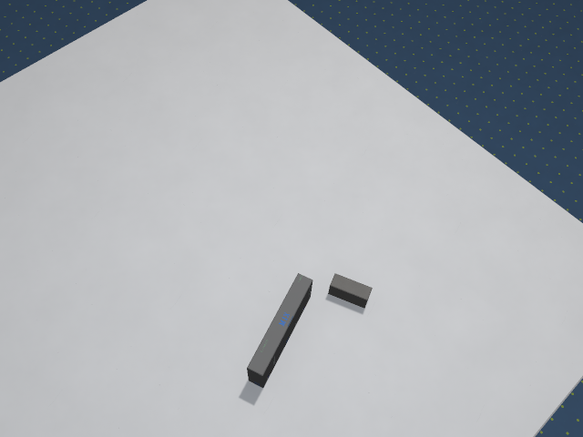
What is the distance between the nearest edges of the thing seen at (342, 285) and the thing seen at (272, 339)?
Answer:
Approx. 0.9 inches.
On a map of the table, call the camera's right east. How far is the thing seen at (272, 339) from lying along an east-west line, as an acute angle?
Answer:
Approx. 64 deg.
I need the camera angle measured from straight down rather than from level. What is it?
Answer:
Approx. 30 deg.
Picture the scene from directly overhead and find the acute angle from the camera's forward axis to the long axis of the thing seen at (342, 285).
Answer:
Approx. 70 deg.
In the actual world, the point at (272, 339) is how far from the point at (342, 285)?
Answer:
Approx. 4.7 inches.
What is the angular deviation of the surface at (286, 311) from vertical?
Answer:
Approx. 90 deg.
